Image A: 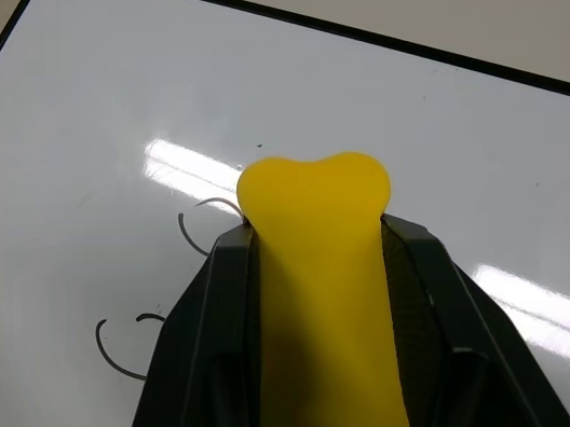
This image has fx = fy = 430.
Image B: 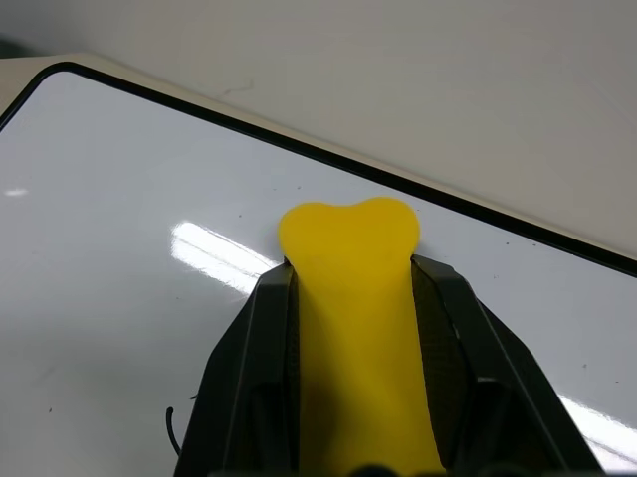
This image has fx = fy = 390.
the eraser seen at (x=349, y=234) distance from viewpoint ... 0.10 meters.
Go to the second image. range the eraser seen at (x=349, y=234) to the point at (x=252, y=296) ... 0.03 meters.
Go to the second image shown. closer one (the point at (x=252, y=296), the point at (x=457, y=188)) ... The point at (x=252, y=296).
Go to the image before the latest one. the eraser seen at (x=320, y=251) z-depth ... 0.10 meters.
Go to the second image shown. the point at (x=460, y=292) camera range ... 0.08 meters.
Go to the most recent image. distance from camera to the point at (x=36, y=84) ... 0.14 meters.
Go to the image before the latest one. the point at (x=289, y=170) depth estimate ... 0.11 meters.
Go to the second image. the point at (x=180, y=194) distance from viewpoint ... 0.12 meters.
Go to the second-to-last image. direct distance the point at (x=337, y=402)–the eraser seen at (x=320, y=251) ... 0.03 meters.
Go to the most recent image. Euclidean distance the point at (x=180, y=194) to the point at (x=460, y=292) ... 0.09 meters.
